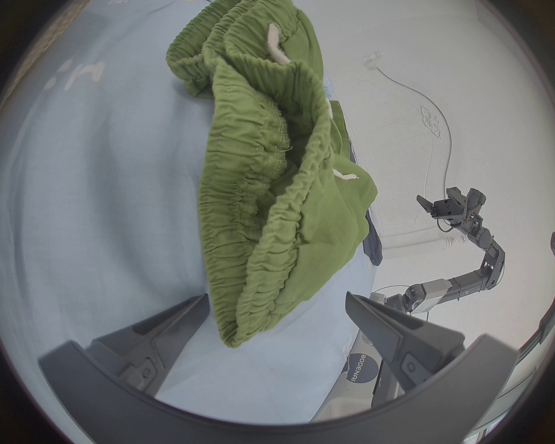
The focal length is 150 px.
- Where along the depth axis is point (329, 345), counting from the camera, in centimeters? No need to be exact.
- 17 cm.
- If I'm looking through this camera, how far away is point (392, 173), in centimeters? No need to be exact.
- 73 cm.
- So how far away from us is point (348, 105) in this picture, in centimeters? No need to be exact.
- 84 cm.
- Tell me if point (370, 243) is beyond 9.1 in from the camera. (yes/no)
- Yes.
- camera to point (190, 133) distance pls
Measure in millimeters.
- 88 mm.
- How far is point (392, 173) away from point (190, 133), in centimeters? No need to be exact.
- 100 cm.
